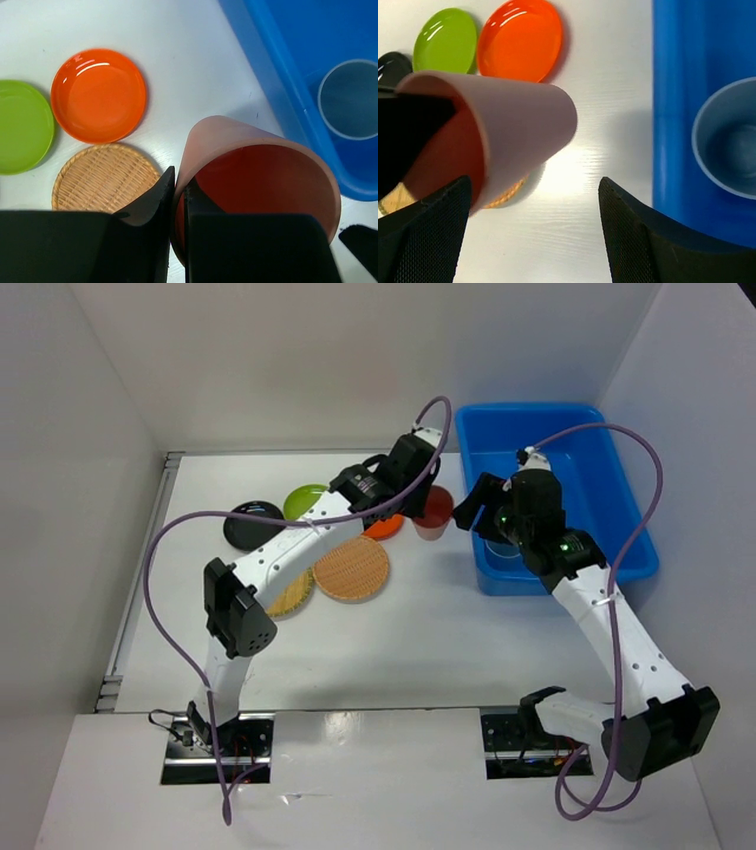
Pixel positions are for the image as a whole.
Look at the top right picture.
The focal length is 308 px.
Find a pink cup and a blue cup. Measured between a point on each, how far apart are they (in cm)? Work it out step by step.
Pink cup: at (500, 133), depth: about 15.7 cm
Blue cup: at (745, 148), depth: about 31.7 cm
Gap across the image: about 23.1 cm
Depth gap = 31.7 - 15.7 = 16.0 cm
Straight-line distance = sqrt(gap across the image^2 + depth gap^2) = sqrt(23.1^2 + 16.0^2) = 28.1 cm
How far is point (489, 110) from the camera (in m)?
0.157
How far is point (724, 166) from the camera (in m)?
0.323
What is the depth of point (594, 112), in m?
0.406
